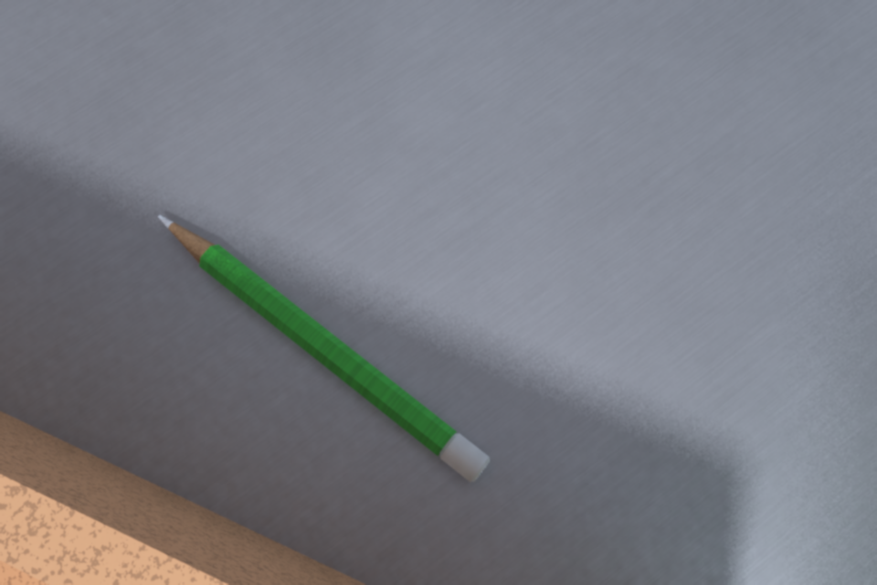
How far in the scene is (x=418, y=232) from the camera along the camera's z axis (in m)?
0.30

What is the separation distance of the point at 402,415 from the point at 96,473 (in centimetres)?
9.1

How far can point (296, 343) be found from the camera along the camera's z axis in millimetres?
285

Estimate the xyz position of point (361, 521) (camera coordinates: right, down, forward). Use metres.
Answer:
(-0.024, 0.072, 0.275)

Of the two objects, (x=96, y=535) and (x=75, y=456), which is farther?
(x=75, y=456)

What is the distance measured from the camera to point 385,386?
0.908 ft

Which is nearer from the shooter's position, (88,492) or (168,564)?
(168,564)

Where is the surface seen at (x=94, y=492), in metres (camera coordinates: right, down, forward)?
(-0.077, 0.045, 0.195)

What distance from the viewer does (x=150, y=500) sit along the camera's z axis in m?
0.23

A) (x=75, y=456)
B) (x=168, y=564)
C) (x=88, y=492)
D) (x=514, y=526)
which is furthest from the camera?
(x=514, y=526)

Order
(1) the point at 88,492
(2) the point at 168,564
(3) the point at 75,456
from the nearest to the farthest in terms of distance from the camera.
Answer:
(2) the point at 168,564, (1) the point at 88,492, (3) the point at 75,456

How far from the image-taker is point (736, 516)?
0.27 meters

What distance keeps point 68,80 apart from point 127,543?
0.22 m

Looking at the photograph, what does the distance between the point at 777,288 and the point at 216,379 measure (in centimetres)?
19.1

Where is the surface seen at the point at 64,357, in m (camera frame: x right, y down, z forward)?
(-0.125, 0.022, 0.290)

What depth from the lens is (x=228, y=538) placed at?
0.22m

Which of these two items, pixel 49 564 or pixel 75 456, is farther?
pixel 75 456

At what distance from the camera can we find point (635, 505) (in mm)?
275

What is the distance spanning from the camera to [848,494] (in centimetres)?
27.5

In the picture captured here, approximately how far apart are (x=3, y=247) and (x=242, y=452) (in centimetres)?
11.2

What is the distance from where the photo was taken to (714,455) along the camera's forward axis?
279mm

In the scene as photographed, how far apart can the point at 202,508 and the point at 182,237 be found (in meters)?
0.09

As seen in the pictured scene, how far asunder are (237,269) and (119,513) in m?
0.12
